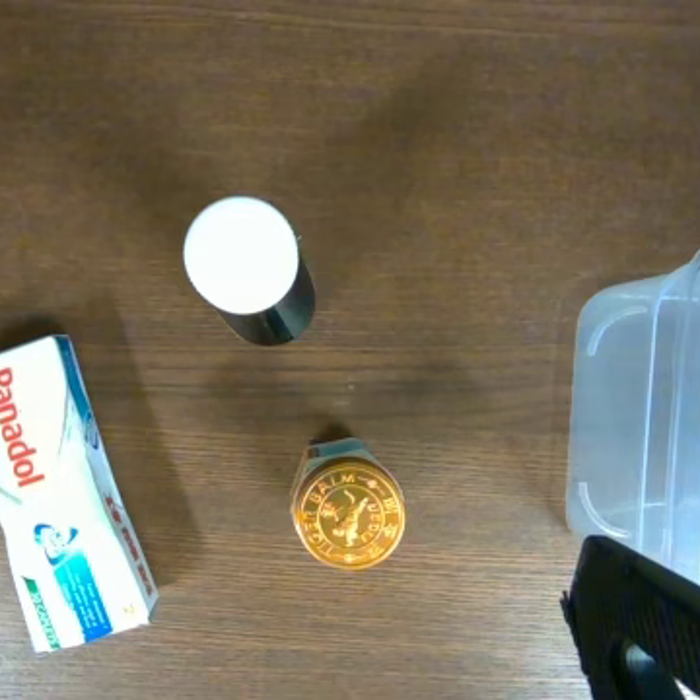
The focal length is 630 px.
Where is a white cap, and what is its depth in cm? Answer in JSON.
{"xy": [242, 253], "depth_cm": 16.6}
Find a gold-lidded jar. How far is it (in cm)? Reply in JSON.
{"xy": [345, 494], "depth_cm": 22.3}
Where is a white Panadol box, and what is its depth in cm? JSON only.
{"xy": [18, 399], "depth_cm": 24.9}
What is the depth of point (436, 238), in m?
0.272
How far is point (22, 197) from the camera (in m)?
0.278
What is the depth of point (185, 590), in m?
0.279
